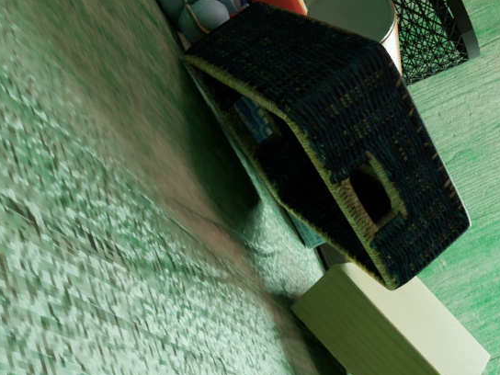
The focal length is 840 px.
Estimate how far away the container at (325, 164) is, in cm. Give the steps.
Edge pixels: (247, 7), (429, 264)
Real span ≈ 20.7 cm
Span in pixels = sqrt((429 - 247)^2 + (264 - 7)^2) = 315 px
Distance = focal length * real span / span in pixels = 840 * 20.7 / 315 = 55.2 cm
